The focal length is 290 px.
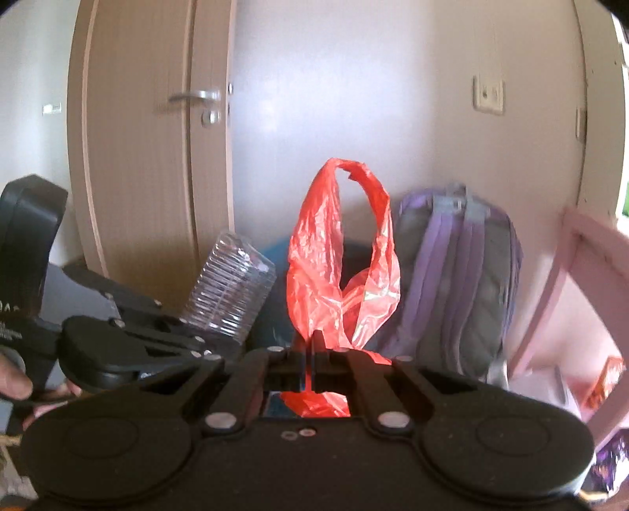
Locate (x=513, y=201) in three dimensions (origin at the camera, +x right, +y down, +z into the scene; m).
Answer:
(0.495, -0.159, 0.561)

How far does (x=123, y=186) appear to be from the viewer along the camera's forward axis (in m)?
0.85

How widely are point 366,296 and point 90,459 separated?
132mm

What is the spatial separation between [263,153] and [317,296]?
750 millimetres

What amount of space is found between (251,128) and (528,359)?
1017 millimetres

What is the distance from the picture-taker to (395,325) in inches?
23.08

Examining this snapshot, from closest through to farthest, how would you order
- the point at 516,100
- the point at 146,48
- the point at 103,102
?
the point at 516,100, the point at 146,48, the point at 103,102

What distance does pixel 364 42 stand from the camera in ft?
1.83

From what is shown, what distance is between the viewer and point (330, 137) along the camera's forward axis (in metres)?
0.70

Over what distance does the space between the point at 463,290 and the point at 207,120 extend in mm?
747

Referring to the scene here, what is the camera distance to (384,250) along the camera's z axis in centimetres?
15.1

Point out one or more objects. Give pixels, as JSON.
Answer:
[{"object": "tray", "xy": [232, 291]}, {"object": "bag", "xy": [338, 271]}]

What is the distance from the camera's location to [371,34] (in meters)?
0.54

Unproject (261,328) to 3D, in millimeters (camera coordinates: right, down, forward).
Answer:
(-65, 90, 429)

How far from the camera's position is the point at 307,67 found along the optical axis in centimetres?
64.1

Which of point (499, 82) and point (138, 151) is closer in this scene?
point (499, 82)

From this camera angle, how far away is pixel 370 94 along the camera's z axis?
2.014ft

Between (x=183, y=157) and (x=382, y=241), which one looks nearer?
(x=382, y=241)
